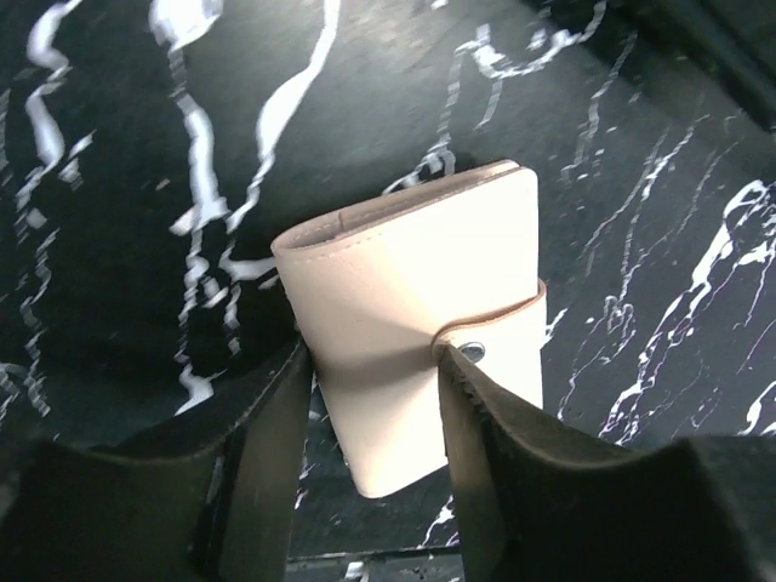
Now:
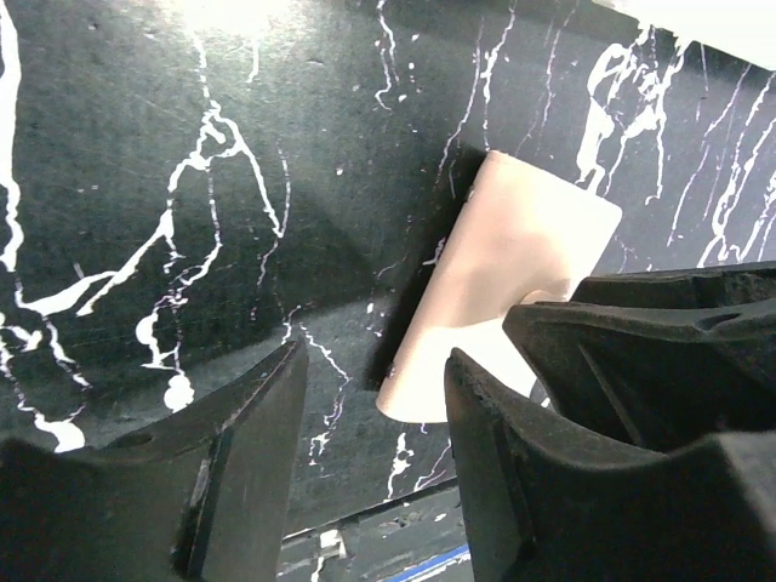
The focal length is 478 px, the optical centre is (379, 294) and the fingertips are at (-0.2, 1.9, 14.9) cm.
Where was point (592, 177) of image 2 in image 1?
[699, 291]
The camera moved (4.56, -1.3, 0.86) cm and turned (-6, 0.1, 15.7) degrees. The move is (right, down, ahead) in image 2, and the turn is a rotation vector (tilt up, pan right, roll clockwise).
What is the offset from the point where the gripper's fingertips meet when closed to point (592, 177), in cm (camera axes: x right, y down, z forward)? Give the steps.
Match in image 1: (699, 291)
Lens distortion: small
Without the rotation = (699, 291) rotated by (6, -0.1, -15.7) degrees = (683, 153)
Shift in x = 683 - 592 = 91 px
Pixels from centre = 683 - 379 = 304 px
Depth = (focal length * move right - pixels from centre * move ahead) / shift = (478 * 4.56 - 304 * 0.86) / 91 = (2179.68 - 261.44) / 91 = 1918.24 / 91 = 21.1 cm
Right of the camera = (x - centre x) * depth / focal length = (592 - 379) * 21.1 / 478 = 9.4 cm
Down from the camera = (y - centre y) * depth / focal length = (177 - 294) * 21.1 / 478 = -5.2 cm
From the fingertips = (right, down, depth) - fingertips = (9.4, -5.2, 21.1) - (-0.2, 1.9, 14.9) = (9.6, -7.1, 6.2) cm
Between the fingers? no
